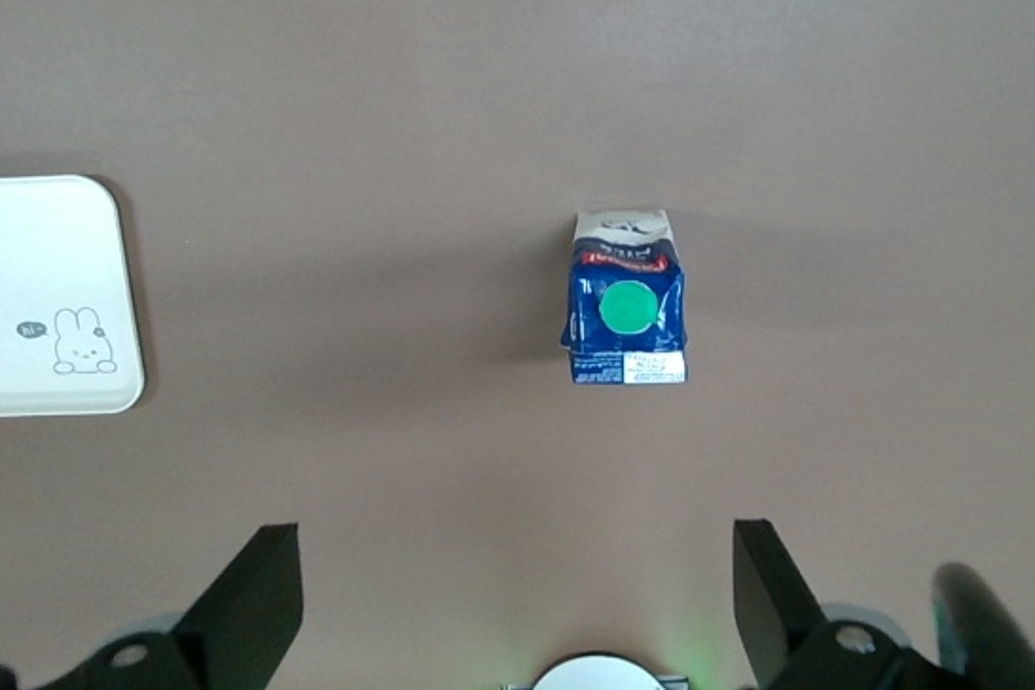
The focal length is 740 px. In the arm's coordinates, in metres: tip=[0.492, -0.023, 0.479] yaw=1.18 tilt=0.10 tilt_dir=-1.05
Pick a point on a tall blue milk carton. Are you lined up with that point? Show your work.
Tall blue milk carton: pixel (626, 338)
Going straight down, the gripper lands at: (572, 268)
Gap right in the image ≈ 0.034 m
Gap up in the image ≈ -0.038 m
Image right, in the arm's axes = (cos(yaw), sin(yaw)) = (cos(1.18), sin(1.18)) = (0.381, 0.925)
Image up, in the arm's axes = (-sin(yaw), cos(yaw)) = (-0.925, 0.381)
Move = gap right × image right + gap up × image up = 0.034 × (0.381, 0.925) + (-0.038) × (-0.925, 0.381) = (0.048, 0.017) m
New position = tip + move = (0.492, -0.023) + (0.048, 0.017) = (0.540, -0.006) m
Distance to move = √(0.048² + 0.017²) = 0.051 m
Lined up (within 0.02 m)? 0.051 ≥ 0.02, so no
